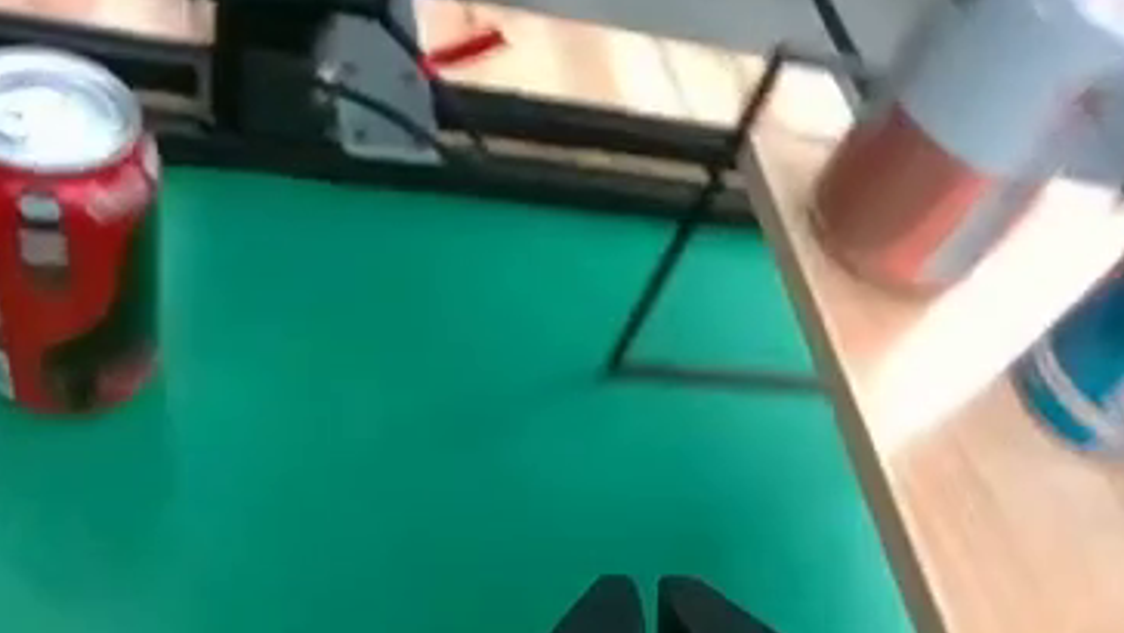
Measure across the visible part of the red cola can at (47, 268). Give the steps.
Physical span ~ 12.7 cm
Edges: (47, 50), (47, 412)
Span in the image = 412 - 50 = 362 px
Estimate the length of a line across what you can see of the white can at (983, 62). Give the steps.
Physical span ~ 5.7 cm
Edges: (930, 10), (1070, 145)
Span in the image = sqrt((1070 - 930)**2 + (145 - 10)**2) = 194 px
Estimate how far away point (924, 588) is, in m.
0.277
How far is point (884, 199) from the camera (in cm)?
32.3
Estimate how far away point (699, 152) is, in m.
0.595
